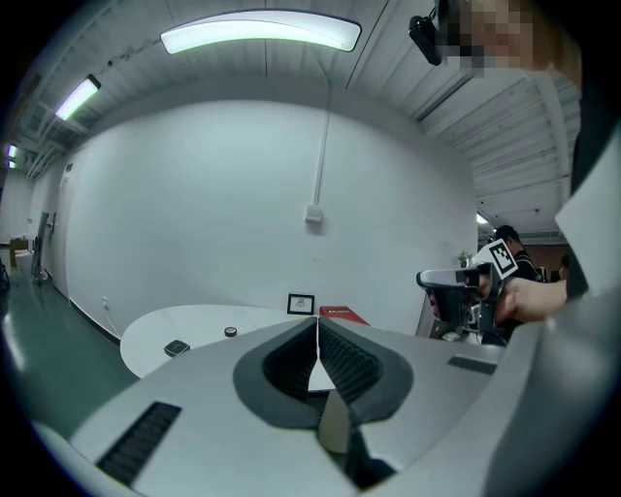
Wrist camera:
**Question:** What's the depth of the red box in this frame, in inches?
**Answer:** 29.0 inches

